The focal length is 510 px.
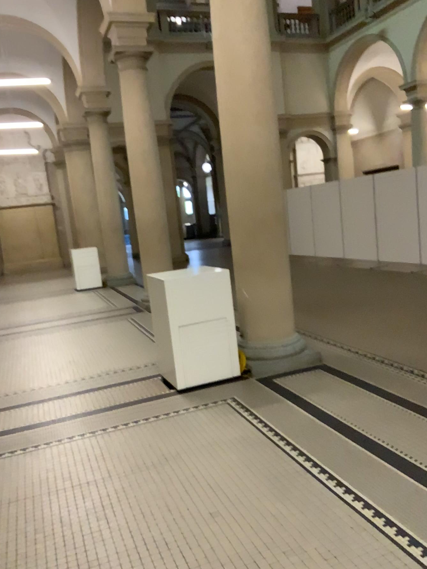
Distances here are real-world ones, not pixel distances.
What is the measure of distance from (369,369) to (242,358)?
112 cm

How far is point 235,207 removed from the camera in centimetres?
461

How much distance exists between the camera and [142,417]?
3918 millimetres

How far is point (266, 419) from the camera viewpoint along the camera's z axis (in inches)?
142

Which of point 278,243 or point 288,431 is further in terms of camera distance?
point 278,243

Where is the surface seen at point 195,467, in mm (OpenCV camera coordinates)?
(-109, 1094, 3043)

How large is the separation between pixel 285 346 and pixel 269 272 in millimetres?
719

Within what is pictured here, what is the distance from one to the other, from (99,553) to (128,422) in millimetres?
1536

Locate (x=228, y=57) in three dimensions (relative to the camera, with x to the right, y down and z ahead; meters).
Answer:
(0.13, -1.96, 4.42)

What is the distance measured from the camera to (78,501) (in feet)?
9.24

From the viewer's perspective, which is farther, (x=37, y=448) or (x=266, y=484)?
(x=37, y=448)

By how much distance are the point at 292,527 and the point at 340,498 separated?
0.33 metres

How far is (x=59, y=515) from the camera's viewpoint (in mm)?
2694

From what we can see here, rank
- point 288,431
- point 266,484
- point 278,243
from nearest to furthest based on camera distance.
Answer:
point 266,484
point 288,431
point 278,243

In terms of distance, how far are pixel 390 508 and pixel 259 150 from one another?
3.07 m

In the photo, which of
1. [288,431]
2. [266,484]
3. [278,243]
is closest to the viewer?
[266,484]

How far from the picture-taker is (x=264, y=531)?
2.36m

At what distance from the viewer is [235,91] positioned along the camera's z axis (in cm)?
444

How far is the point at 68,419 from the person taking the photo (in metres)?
4.03

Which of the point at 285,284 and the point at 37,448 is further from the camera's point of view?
the point at 285,284

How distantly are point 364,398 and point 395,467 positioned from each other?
42.3 inches

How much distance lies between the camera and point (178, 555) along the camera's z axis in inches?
88.9

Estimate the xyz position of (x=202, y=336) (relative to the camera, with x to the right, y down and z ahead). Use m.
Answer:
(-0.10, 0.45, 4.44)
